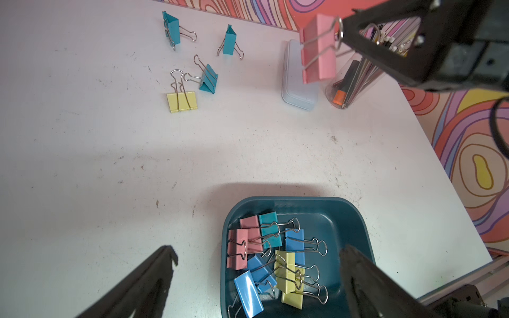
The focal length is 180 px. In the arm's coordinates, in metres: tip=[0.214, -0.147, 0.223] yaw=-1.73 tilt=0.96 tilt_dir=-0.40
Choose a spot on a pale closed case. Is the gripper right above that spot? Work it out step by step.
Pale closed case: at (298, 88)
Going straight down, the gripper lands at: (212, 251)
Offset right in the picture ≈ 0.169 m
Offset up in the picture ≈ 0.332 m
Picture right, in the arm's axes = (cos(yaw), sin(yaw)) = (cos(-1.73), sin(-1.73)) = (-0.159, -0.987)
Picture up, in the arm's axes = (-sin(yaw), cos(yaw)) = (0.987, -0.159)
Move = offset right · picture right + offset up · picture up = 0.169 · (-0.159, -0.987) + 0.332 · (0.987, -0.159) = (0.301, -0.220) m
Target = tip + move = (0.214, -0.147) + (0.301, -0.220) = (0.515, -0.367) m
Length of the move = √(0.301² + (-0.220)²) = 0.373 m
Lined up (within 0.02 m)? 0.373 ≥ 0.02, so no
